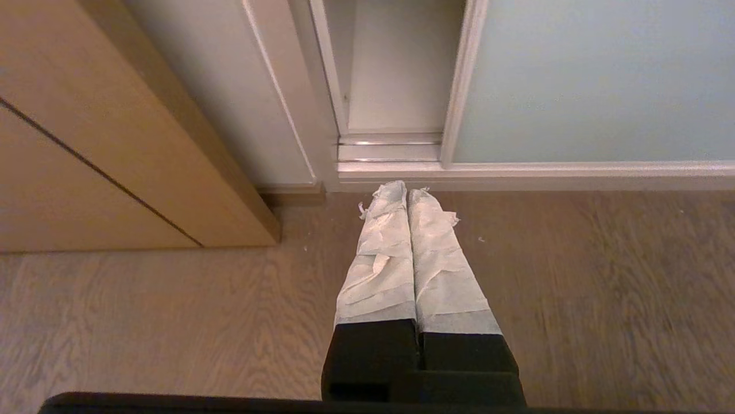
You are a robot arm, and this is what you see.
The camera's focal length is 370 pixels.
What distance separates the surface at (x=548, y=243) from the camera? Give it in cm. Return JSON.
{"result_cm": 74.2}
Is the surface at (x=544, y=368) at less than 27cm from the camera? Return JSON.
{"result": false}
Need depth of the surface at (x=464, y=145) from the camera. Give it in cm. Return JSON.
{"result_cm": 69.8}
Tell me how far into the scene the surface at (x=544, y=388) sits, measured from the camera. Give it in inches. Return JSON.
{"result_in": 25.0}
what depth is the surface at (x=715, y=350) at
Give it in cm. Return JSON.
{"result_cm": 64.5}
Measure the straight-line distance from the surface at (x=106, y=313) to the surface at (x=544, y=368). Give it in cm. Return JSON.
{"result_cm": 83.8}
